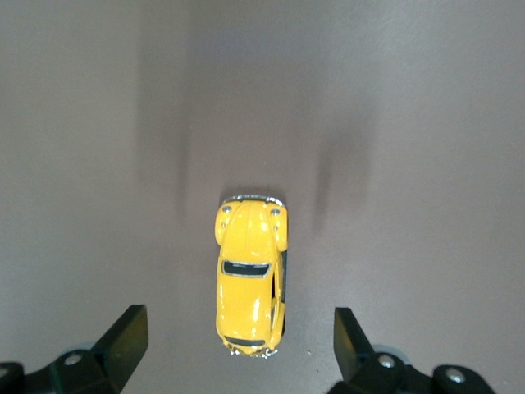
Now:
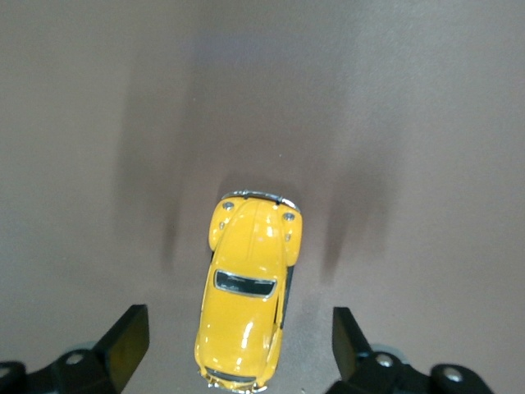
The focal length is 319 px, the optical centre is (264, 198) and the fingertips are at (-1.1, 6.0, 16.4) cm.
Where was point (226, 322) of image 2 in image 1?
[235, 300]
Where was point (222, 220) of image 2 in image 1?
[224, 221]
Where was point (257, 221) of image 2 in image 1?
[251, 218]
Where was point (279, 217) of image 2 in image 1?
[268, 214]
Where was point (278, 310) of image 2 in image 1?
[275, 287]
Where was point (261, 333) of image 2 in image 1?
[263, 306]
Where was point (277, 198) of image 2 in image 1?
[265, 198]
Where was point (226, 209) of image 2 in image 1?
[226, 212]
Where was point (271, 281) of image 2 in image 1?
[266, 264]
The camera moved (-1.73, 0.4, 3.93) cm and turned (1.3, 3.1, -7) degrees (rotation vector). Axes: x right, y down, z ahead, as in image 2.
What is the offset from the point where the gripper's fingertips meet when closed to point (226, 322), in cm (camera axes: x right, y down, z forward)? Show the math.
Match in image 1: (235, 300)
Lens distortion: small
Without the rotation = (235, 300) rotated by (-1.3, -3.1, 7) degrees = (204, 303)
Disparity in x = 204 - 226 = -22 px
Pixels from centre = 204 - 264 = -60 px
Depth = (focal length * move right - pixels from centre * move ahead) / disparity = (319 * (-1.73) - (-60) * 3.93) / (-22) = (-551.87 - (-235.8)) / (-22) = -316.07 / (-22) = 14.4 cm
Right of the camera = (x - centre x) * depth / focal length = (226 - 264) * 14.4 / 319 = -1.7 cm
Down from the camera = (y - centre y) * depth / focal length = (322 - 198) * 14.4 / 319 = 5.6 cm
From the fingertips = (right, down, depth) - fingertips = (-1.7, 5.6, 14.4) - (-1.1, 6.0, 16.4) = (-0.6, -0.4, -2.0) cm
Between the fingers? yes
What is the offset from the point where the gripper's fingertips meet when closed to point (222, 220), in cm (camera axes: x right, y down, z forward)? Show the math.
Match in image 1: (224, 221)
Lens distortion: small
Without the rotation = (224, 221) rotated by (-1.3, -3.1, 7) degrees = (203, 222)
Disparity in x = 203 - 222 = -19 px
Pixels from centre = 203 - 264 = -61 px
Depth = (focal length * move right - pixels from centre * move ahead) / disparity = (319 * (-1.73) - (-61) * 3.93) / (-19) = (-551.87 - (-239.73)) / (-19) = -312.14 / (-19) = 16.4 cm
Right of the camera = (x - centre x) * depth / focal length = (222 - 264) * 16.4 / 319 = -2.2 cm
Down from the camera = (y - centre y) * depth / focal length = (220 - 198) * 16.4 / 319 = 1.1 cm
From the fingertips = (right, down, depth) - fingertips = (-2.2, 1.1, 16.4) - (-1.1, 6.0, 16.4) = (-1.1, -4.9, 0.0) cm
Between the fingers? no
